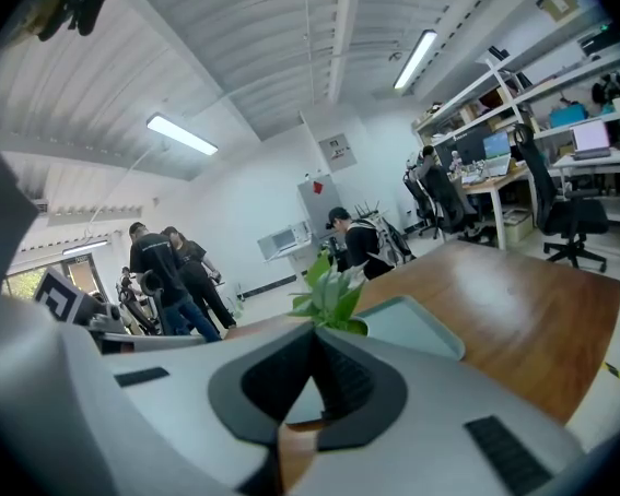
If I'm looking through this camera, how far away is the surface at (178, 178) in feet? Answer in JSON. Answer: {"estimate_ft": 8.7}
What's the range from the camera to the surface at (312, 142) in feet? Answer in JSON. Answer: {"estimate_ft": 8.7}
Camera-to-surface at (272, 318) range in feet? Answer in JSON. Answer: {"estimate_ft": 2.0}
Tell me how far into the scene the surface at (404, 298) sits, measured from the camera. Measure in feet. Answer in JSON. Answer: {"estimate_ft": 1.3}
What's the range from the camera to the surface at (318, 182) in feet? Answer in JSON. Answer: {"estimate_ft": 7.4}
